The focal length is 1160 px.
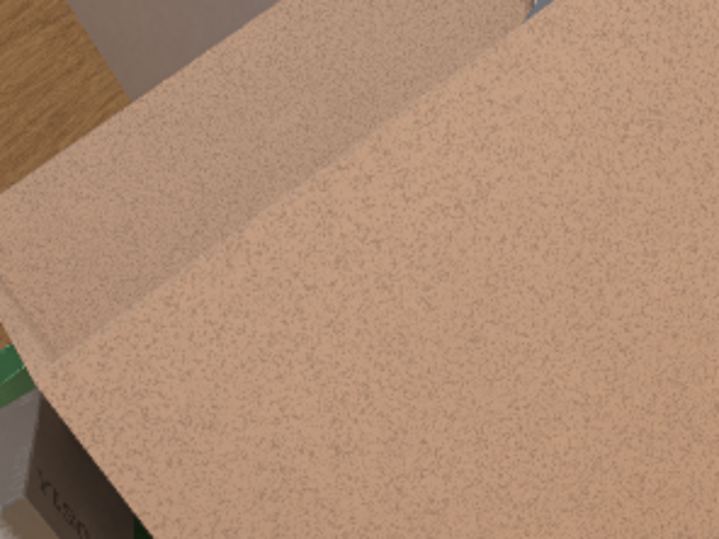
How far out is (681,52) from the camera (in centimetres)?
38.9

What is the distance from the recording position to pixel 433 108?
0.356 meters

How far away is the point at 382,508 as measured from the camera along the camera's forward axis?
1.231ft

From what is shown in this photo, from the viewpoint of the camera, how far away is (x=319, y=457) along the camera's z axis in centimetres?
36.2

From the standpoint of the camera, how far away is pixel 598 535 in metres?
0.413

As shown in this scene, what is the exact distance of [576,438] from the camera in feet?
1.317

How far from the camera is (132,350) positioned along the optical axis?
331 mm
